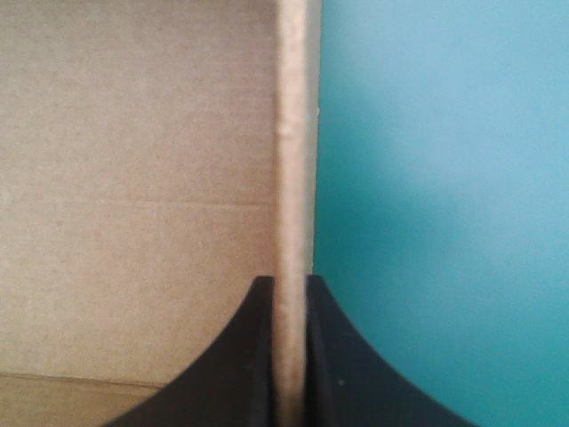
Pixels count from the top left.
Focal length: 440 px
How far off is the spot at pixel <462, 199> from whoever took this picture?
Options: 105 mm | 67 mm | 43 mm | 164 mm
164 mm
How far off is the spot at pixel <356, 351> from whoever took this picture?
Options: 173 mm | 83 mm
83 mm
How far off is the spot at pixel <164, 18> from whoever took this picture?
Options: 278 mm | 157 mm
157 mm
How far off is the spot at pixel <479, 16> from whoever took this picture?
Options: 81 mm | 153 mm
153 mm
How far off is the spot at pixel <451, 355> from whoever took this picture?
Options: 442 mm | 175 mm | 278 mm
175 mm
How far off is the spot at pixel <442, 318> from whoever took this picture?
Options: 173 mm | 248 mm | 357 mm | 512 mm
173 mm
